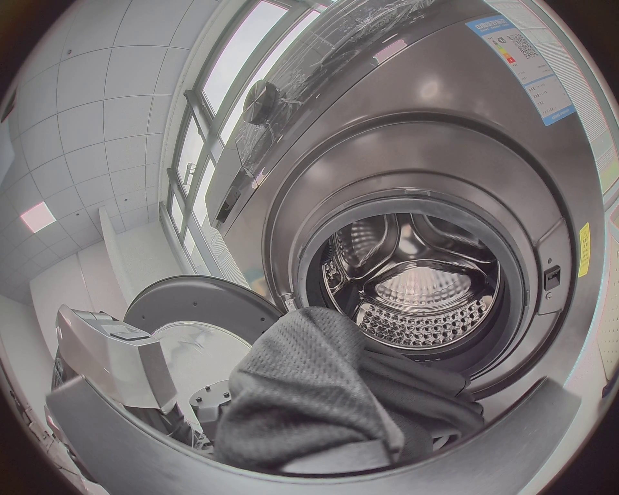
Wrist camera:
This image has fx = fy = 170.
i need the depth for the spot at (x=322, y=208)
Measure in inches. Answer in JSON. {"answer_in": 8.0}
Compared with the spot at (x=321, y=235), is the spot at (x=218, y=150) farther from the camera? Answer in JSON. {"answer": true}
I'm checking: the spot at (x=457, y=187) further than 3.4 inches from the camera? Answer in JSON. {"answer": true}
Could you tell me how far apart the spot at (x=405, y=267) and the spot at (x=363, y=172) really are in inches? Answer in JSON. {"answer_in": 15.2}
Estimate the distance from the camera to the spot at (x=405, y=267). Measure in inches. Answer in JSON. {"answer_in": 17.4}
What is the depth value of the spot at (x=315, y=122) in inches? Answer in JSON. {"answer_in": 6.0}
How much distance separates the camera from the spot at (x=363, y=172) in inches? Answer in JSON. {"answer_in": 6.1}
